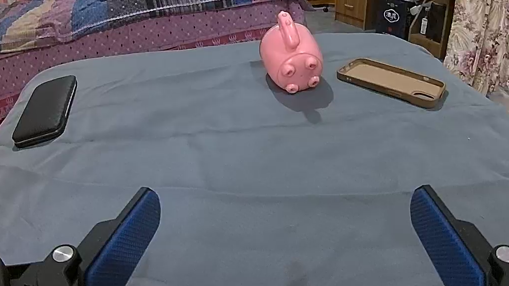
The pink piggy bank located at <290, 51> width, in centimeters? 9.0 cm wide.
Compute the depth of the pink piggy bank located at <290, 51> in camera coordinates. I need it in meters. Looks like 0.362 m.
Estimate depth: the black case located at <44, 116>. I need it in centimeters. Around 30.8 cm.
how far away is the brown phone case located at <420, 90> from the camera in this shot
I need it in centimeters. 38.8 cm, roughly.
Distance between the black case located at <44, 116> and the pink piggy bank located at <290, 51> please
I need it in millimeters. roughly 330 mm
